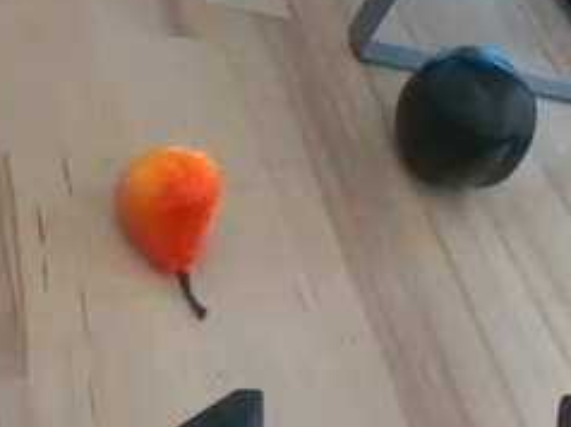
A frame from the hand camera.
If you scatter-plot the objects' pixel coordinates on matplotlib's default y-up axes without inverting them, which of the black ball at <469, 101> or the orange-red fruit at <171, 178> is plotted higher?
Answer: the orange-red fruit
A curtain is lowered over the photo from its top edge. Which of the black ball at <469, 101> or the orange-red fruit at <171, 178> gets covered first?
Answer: the black ball
